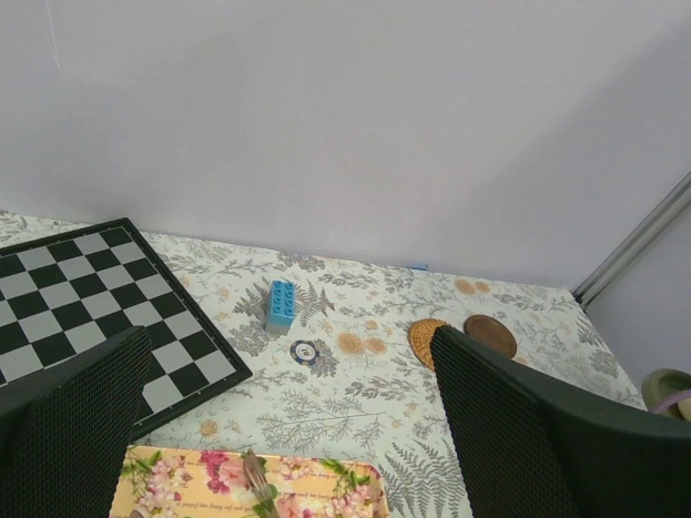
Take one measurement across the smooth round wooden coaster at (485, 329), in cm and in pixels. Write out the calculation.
Physical size ≈ 8.8 cm
Edge pixels: (467, 319), (516, 347)
Size in the image = sqrt((516 - 467)^2 + (347 - 319)^2) = 56 px
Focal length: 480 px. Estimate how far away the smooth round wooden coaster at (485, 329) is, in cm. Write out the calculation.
Distance = focal length * physical size / size in the image = 480 * 8.8 / 56 = 75.4 cm
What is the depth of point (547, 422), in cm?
8.1
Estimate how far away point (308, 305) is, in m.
0.708
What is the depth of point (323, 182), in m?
0.699
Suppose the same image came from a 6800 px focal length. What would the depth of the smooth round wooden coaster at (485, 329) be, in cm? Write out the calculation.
Distance = focal length * physical size / size in the image = 6800 * 8.8 / 56 = 1068.6 cm
